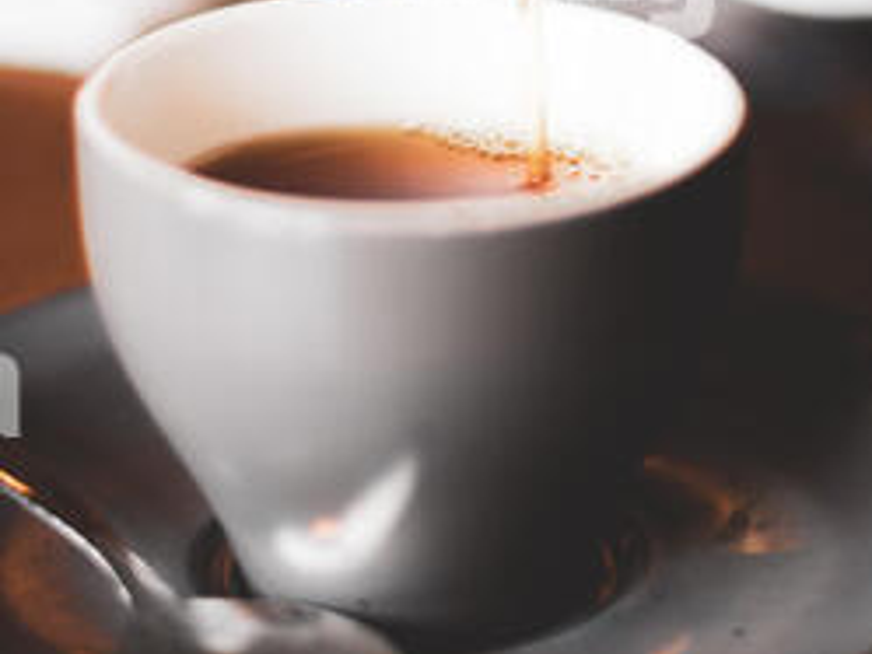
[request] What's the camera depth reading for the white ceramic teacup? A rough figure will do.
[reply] In camera coordinates, the white ceramic teacup has a depth of 16 inches.
